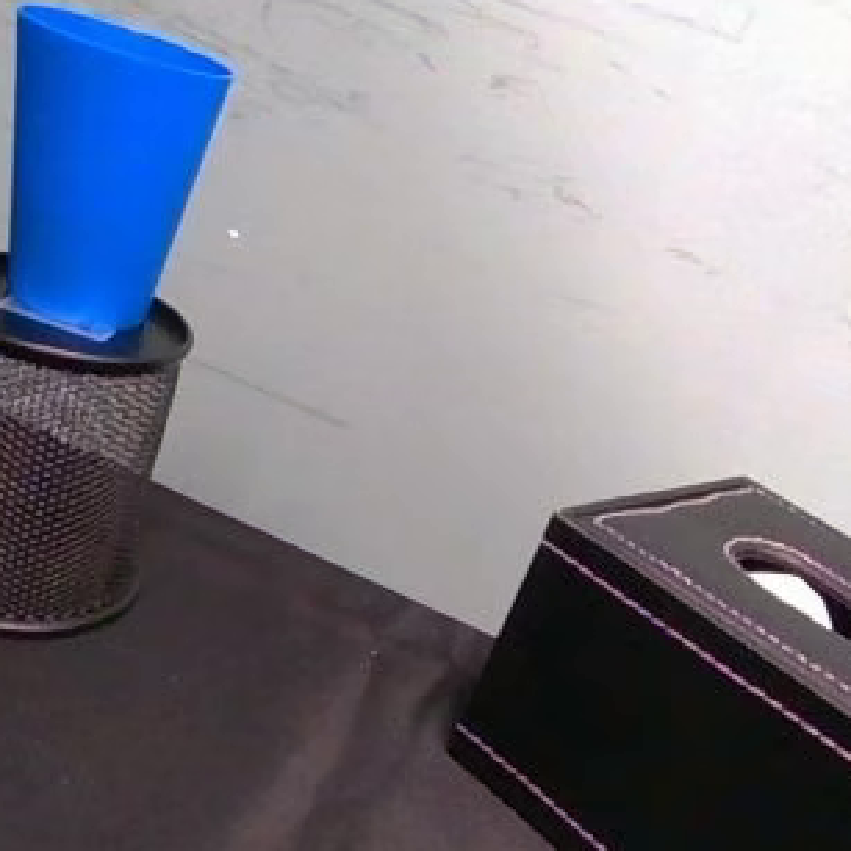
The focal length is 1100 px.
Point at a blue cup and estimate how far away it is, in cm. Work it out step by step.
Pixel: (117, 103)
Endpoints: (15, 150), (184, 206)
Apparent size = √((184 - 15)² + (206 - 150)²) = 178 px
Real size ≈ 5.0 cm
Depth = focal length · real size / apparent size = 1100 · 5.0 / 178 = 30.9 cm
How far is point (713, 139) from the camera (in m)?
0.576
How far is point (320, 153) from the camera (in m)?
0.652
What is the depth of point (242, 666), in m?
0.371
